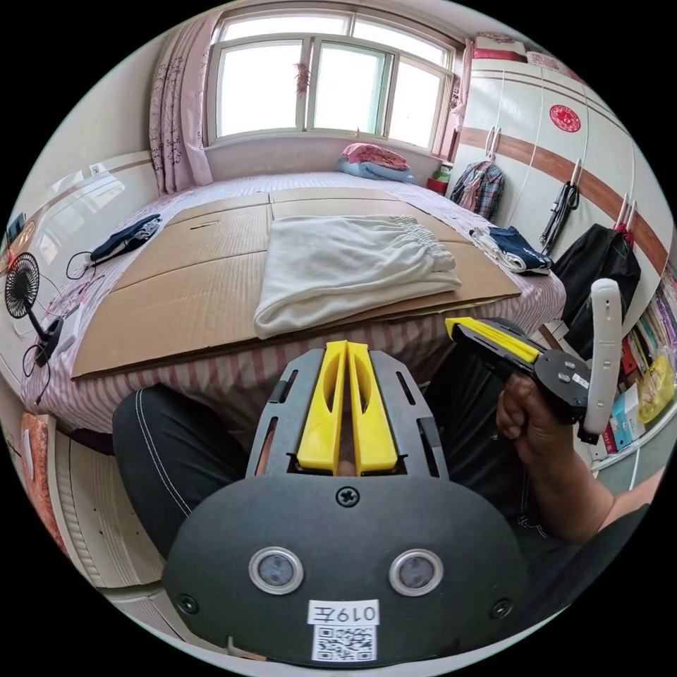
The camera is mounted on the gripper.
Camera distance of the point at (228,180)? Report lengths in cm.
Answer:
around 145.7 cm
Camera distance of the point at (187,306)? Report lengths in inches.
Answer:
around 12.9 in
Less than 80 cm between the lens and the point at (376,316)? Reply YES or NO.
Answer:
YES
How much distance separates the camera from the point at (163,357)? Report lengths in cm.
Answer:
around 25.7 cm
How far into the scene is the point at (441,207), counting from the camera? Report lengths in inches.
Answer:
around 44.2 in
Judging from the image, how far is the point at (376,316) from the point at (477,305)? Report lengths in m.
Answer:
around 0.287 m
